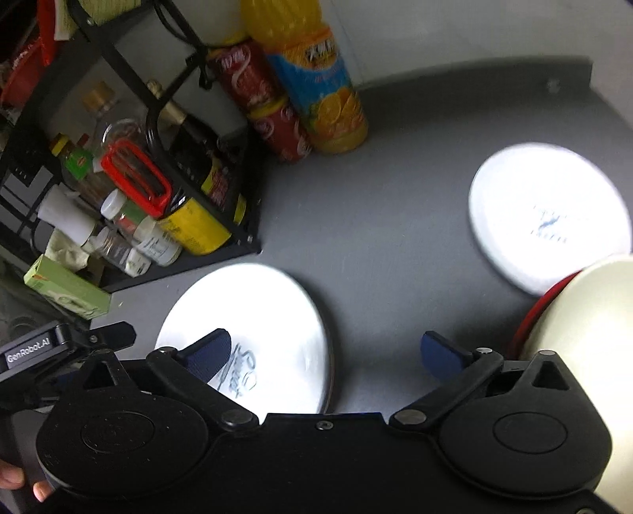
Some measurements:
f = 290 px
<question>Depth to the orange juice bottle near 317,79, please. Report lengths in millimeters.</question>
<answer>Around 274mm</answer>
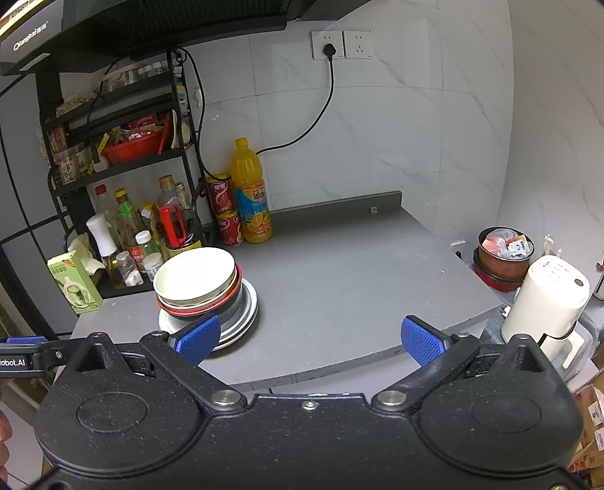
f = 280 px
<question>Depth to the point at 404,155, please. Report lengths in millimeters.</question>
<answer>Around 816mm</answer>
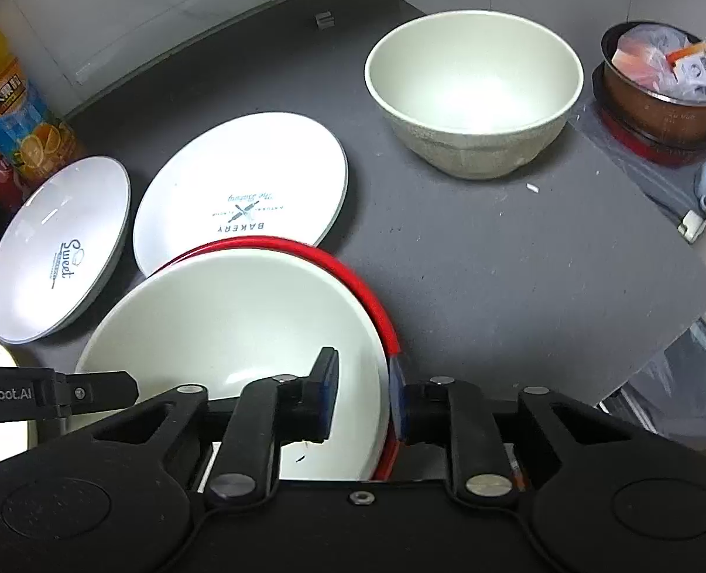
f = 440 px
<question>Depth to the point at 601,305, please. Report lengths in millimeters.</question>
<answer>Around 238mm</answer>
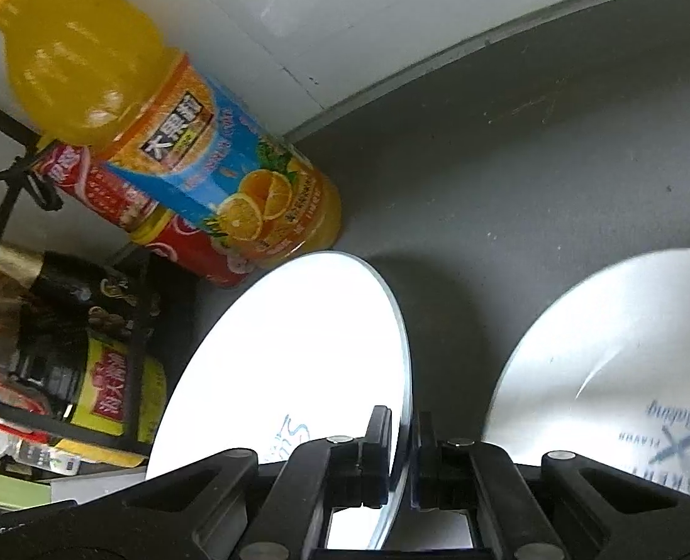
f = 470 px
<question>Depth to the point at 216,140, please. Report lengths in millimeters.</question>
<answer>Around 246mm</answer>
